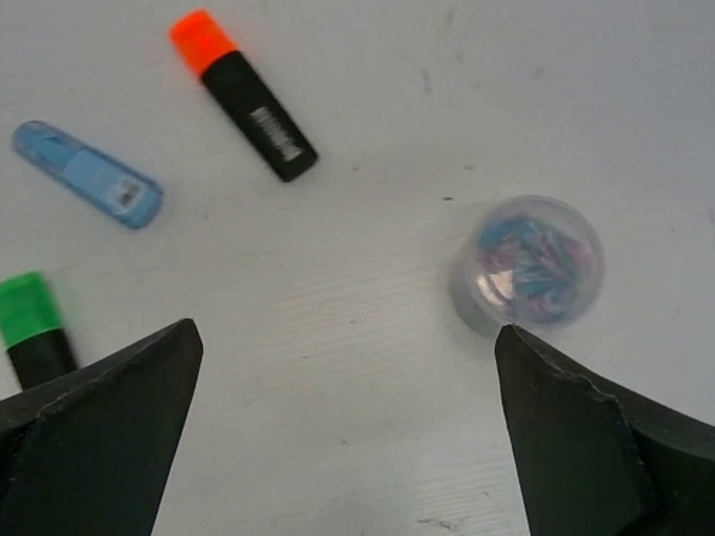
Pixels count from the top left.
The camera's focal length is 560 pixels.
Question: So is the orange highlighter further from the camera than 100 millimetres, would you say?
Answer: Yes

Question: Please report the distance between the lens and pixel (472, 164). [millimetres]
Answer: 298 millimetres

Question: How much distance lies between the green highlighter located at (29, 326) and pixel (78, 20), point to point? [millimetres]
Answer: 175 millimetres

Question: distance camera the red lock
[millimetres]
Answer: Not in view

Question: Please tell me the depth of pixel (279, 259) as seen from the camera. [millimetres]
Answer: 288 millimetres

